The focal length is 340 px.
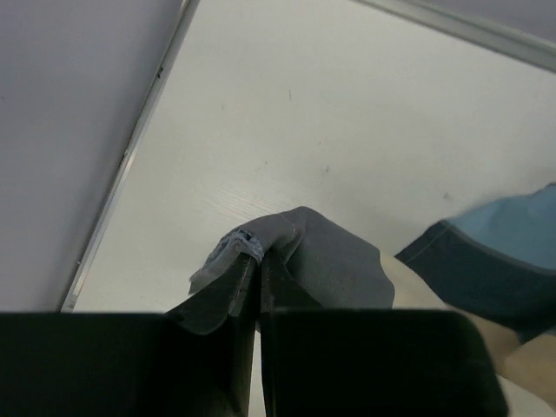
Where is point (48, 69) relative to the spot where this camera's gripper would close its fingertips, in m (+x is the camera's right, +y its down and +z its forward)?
(-0.236, -0.171, 0.209)

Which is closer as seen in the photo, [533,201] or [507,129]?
[533,201]

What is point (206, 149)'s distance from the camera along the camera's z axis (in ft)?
1.73

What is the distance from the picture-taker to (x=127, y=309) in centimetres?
50.3

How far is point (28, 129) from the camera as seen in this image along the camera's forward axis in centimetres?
36.2

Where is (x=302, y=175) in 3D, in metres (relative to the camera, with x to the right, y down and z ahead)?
(0.044, -0.059, 0.524)

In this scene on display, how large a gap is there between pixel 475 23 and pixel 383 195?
1.104 ft

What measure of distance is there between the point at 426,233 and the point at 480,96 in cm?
24.6

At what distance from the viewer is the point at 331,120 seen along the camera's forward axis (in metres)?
0.54

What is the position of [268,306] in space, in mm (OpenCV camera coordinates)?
(-1, 22, 82)

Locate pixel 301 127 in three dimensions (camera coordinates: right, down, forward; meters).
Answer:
(0.042, -0.137, 0.534)

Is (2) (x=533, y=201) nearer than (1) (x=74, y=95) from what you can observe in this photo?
No

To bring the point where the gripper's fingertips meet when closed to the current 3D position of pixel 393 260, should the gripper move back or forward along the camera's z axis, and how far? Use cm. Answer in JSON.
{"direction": "forward", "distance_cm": 33.7}

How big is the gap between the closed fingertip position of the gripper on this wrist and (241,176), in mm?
384

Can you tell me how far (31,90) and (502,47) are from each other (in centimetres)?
68.7

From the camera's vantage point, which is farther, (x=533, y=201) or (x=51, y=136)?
(x=533, y=201)

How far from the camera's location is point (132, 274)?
50.8cm

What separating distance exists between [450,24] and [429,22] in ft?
0.12

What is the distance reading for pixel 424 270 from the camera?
0.49 metres

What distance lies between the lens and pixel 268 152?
52.9 centimetres

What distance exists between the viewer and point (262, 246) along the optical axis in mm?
135

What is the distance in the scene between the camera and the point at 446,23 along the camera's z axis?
56.4 centimetres

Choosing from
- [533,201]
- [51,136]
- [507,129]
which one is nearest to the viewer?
[51,136]

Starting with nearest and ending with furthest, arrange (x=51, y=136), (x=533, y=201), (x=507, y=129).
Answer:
1. (x=51, y=136)
2. (x=533, y=201)
3. (x=507, y=129)

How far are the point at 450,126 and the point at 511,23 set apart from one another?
18.9 cm

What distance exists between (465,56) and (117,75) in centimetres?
54.9

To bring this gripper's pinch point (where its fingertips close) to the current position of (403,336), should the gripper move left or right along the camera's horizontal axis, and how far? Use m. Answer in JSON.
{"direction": "right", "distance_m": 0.018}
